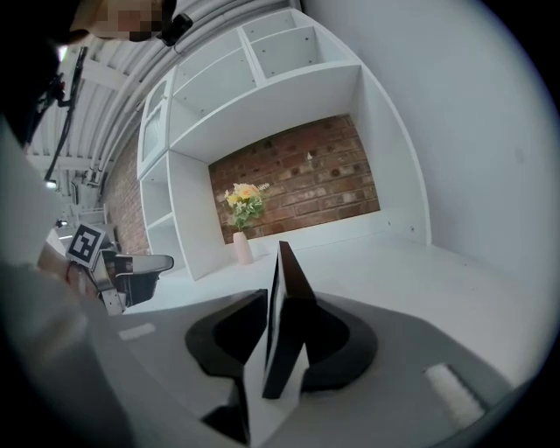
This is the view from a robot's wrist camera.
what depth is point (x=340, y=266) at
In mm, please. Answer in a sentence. The distance between the lens and point (x=340, y=266) is 283 mm.
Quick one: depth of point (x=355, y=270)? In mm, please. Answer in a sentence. Along the camera's viewing axis, point (x=355, y=270) is 244 mm out.
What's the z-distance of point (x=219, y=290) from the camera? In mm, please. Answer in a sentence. The range from the camera to point (x=219, y=290) is 302 mm.
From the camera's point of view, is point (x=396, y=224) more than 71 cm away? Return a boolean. false
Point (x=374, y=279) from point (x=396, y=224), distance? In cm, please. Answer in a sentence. The real-world distance between point (x=374, y=279) and point (x=396, y=224) is approximately 26 cm.
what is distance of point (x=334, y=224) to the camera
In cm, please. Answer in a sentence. The estimated depth of point (x=334, y=224) from the camera is 47 cm.
